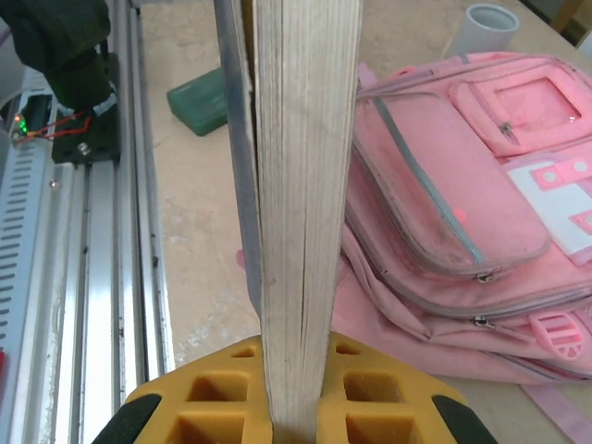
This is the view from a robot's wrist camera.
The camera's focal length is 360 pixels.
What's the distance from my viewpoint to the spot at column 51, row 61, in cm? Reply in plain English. The distance from the camera to the spot at column 51, row 61 is 34.9 centimeters.
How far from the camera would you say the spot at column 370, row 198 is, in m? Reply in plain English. The estimated depth of the spot at column 370, row 198 from the camera is 0.325 meters.
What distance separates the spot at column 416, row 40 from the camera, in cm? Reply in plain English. The distance between the lens and the spot at column 416, row 40 is 60.0 centimeters.
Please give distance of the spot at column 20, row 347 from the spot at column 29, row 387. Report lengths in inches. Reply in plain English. The estimated distance from the spot at column 29, row 387 to the spot at column 20, row 347 is 1.4 inches.
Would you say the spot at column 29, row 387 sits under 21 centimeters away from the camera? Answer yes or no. no
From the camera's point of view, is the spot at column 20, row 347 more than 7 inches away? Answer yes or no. yes
